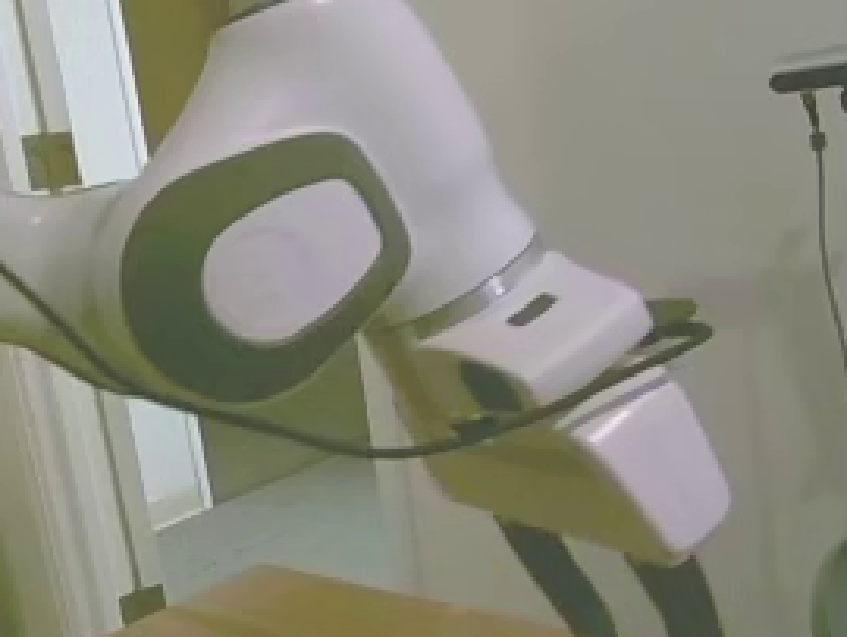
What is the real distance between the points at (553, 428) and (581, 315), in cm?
4.5
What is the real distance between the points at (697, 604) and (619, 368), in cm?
12.5
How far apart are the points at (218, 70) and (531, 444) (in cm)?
19.8
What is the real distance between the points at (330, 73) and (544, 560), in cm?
26.8
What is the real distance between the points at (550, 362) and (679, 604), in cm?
13.9
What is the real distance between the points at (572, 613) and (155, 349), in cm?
28.1
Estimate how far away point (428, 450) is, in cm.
62.9
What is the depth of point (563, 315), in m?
0.481
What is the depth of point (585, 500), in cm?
51.6
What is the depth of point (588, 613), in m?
0.633
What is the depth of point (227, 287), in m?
0.431
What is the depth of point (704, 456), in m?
0.482
